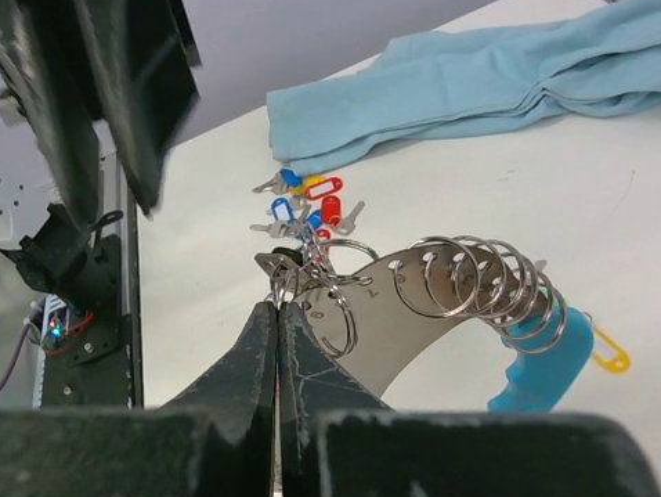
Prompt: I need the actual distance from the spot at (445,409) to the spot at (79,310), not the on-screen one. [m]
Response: 0.441 meters

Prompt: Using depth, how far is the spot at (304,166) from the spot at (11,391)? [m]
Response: 0.454 meters

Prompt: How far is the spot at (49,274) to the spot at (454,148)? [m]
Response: 0.485 meters

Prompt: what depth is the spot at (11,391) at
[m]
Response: 0.614 meters

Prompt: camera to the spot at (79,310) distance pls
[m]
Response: 0.634 meters

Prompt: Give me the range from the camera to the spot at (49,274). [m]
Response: 0.568 meters

